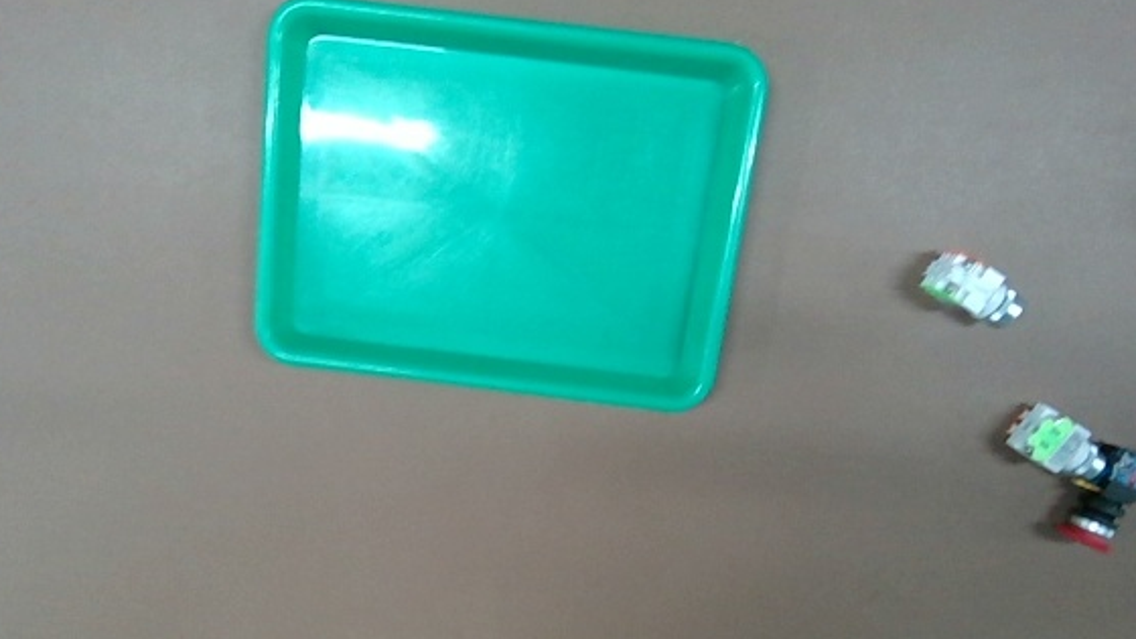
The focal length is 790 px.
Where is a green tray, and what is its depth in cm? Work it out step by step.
Position in the image: (504, 201)
Edge pixels: (264, 177), (742, 231)
Size in the image = √((742 − 264)² + (231 − 177)²) = 481 px
Physical size ≈ 33.5 cm
Depth = focal length × physical size / size in the image = 790 × 33.5 / 481 = 55.0 cm
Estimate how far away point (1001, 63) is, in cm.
53.7
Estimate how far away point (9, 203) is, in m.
0.582
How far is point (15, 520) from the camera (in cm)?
64.4
